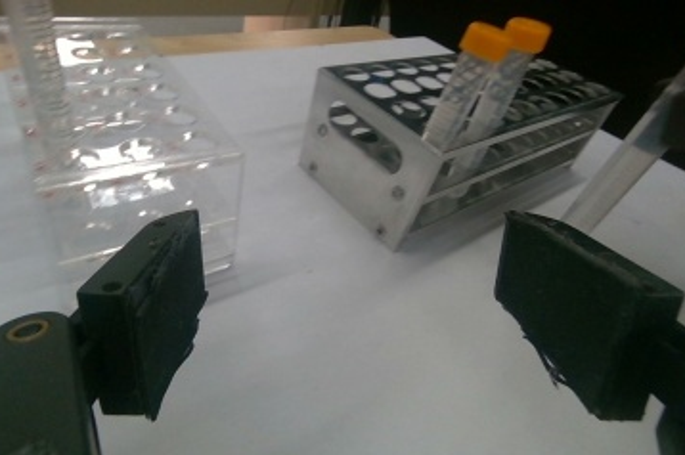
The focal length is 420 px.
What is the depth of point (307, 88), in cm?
40.3
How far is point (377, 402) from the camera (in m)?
0.184
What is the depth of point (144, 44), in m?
0.243
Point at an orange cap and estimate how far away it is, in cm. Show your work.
Location: (485, 43)
Endpoints: (466, 33), (506, 50)
Size in pixels = √((506 − 466)² + (50 − 33)²) = 43 px
Actual size ≈ 2.0 cm
Depth = focal length × actual size / size in pixels = 420 × 2.0 / 43 = 19.5 cm
